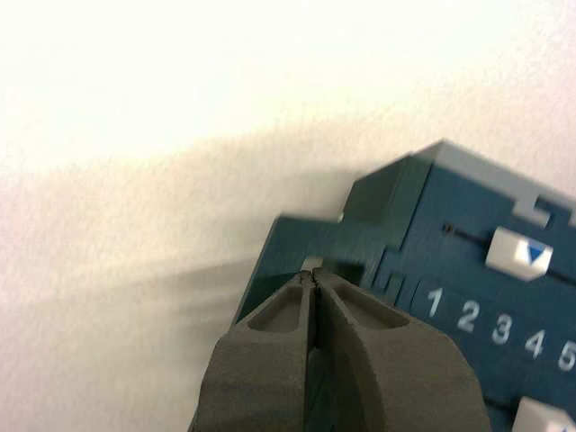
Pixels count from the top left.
Q: Camera distance of the white slider seen at (519, 253)? Reply in plain English.
A: Looks like 5.4 inches.
Q: Camera distance of the surface at (309, 148)? Reply in plain English.
A: Looks like 9.2 inches.
Q: Camera distance of the surface at (554, 67)? Reply in plain English.
A: Looks like 10.1 inches.
Q: Camera distance of the surface at (292, 59)? Reply in plain English.
A: Looks like 9.3 inches.
Q: Camera distance of the surface at (34, 178)? Reply in plain English.
A: Looks like 8.4 inches.
Q: Camera distance of the surface at (379, 293)? Reply in plain English.
A: Looks like 5.6 inches.
Q: Of the surface at (503, 304) and the surface at (555, 21), which has the smaller depth? Reply in plain English.
A: The surface at (503, 304), it seems.
Q: how far away is the surface at (554, 67) from the white slider seen at (519, 253)
Reply in plain English.
A: About 7.4 inches, straight-line.
